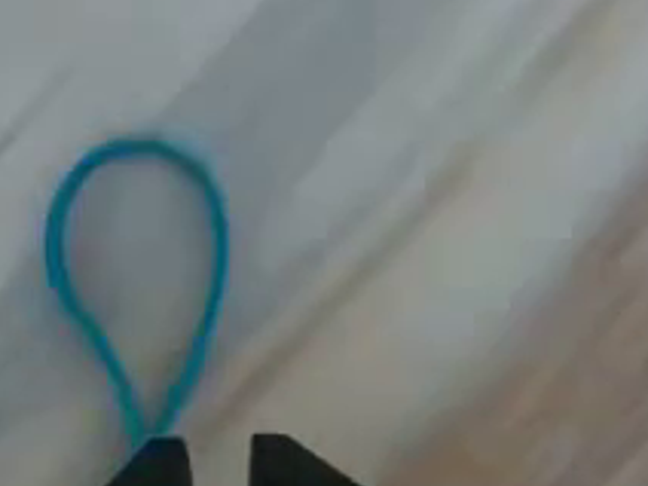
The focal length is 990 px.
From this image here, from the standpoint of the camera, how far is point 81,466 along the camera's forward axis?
0.136 metres

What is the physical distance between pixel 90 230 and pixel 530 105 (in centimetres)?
6.5

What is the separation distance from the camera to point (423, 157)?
14.7cm

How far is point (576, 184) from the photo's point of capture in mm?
149

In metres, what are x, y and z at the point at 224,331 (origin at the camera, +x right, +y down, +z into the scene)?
(-0.014, 0.013, 0.141)

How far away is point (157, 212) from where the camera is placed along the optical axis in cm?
14.1

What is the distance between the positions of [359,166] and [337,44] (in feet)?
0.058

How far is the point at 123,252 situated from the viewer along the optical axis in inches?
5.49

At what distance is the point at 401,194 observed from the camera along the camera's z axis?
0.146m

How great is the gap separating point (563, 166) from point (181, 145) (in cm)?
5.4

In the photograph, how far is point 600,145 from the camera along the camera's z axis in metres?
0.150

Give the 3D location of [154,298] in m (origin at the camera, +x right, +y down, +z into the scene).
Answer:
(-0.024, 0.008, 0.140)

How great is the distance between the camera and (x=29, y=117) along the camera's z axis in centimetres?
13.9

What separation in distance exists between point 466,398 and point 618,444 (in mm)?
22

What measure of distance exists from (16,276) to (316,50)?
0.176ft

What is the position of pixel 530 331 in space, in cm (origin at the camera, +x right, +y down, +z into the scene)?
(2.8, 1.3, 14.6)

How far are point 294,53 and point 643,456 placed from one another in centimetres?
7.5

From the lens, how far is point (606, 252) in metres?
0.149
